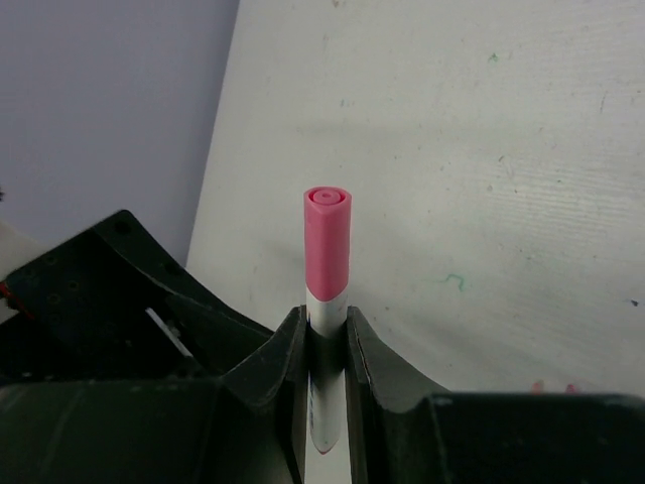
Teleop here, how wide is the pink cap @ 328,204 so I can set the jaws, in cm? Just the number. 1.2
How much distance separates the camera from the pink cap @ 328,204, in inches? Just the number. 3.8
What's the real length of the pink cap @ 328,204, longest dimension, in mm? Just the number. 31
